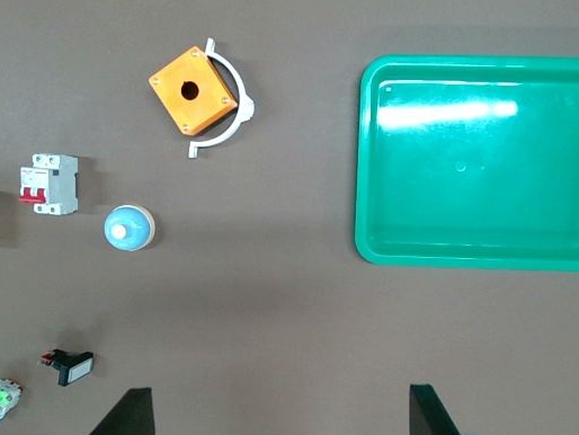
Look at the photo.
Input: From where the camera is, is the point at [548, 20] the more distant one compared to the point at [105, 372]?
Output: no
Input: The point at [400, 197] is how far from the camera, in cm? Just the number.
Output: 57.5
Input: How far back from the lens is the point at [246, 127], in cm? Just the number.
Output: 58.5
